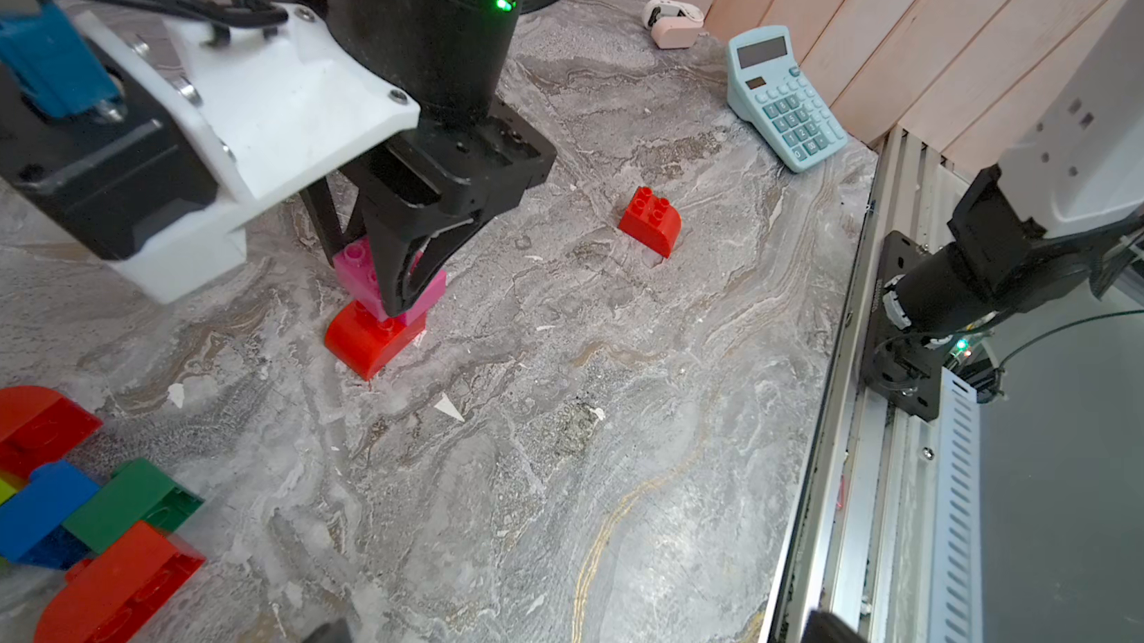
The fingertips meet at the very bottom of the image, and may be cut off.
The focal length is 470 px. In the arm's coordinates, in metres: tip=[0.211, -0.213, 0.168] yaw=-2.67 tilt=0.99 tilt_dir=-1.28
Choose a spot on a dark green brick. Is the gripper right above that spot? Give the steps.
Dark green brick: at (139, 497)
Going straight down, the gripper lands at: (490, 641)
Gap right in the image ~ -0.147 m
Gap up in the image ~ 0.046 m
Image right, in the arm's axes = (cos(yaw), sin(yaw)) = (cos(-2.67), sin(-2.67)) = (-0.891, -0.454)
Image up, in the arm's axes = (-sin(yaw), cos(yaw)) = (0.454, -0.891)
Move = gap right * image right + gap up * image up = -0.147 * (-0.891, -0.454) + 0.046 * (0.454, -0.891) = (0.152, 0.026) m
New position = tip + move = (0.211, -0.213) + (0.152, 0.026) = (0.363, -0.187) m
Length of the move = sqrt(0.152**2 + 0.026**2) = 0.154 m
Lined up (within 0.02 m)? 0.154 >= 0.02, so no
